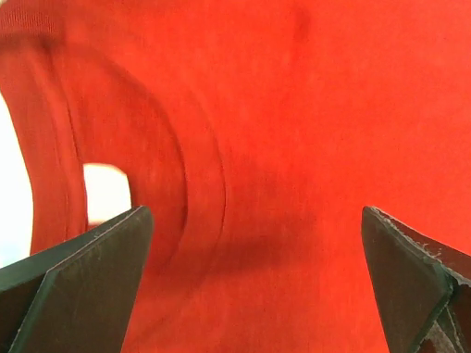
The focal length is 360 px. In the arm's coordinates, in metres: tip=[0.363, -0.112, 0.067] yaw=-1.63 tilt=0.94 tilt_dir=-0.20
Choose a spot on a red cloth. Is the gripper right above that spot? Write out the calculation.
Red cloth: pixel (286, 81)
Going straight down, the gripper lands at: (241, 207)
Offset right in the picture ≈ 0.024 m
Offset up in the picture ≈ 0.071 m
Picture right, in the arm's axes = (cos(yaw), sin(yaw)) = (cos(-1.63), sin(-1.63)) = (-0.059, -0.998)
Picture up, in the arm's axes = (-sin(yaw), cos(yaw)) = (0.998, -0.059)
Move = offset right × picture right + offset up × picture up = 0.024 × (-0.059, -0.998) + 0.071 × (0.998, -0.059) = (0.069, -0.028) m
Goal = tip + move = (0.363, -0.112) + (0.069, -0.028) = (0.432, -0.140) m
Length of the move = √(0.069² + (-0.028)²) = 0.074 m
Lined up (within 0.02 m)? 0.074 ≥ 0.02, so no
